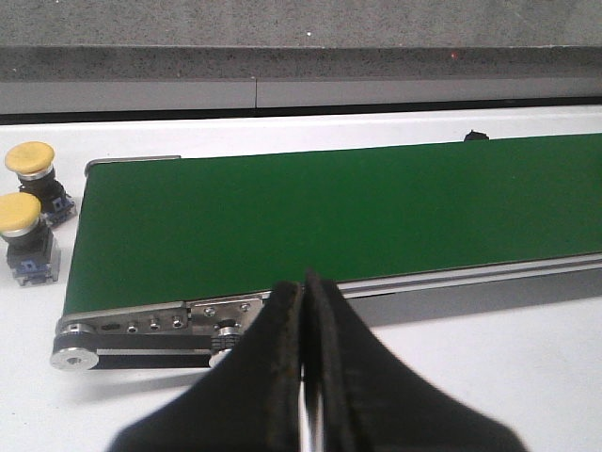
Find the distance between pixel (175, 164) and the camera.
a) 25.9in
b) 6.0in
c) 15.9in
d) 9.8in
c)
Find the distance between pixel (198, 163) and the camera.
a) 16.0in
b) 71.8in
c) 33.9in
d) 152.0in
a)
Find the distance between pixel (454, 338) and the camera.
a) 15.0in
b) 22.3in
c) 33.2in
a)
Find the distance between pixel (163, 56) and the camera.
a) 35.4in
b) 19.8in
b)
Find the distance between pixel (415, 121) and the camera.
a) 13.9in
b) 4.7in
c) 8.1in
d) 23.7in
d)
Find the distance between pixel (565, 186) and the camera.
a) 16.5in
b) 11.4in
a)
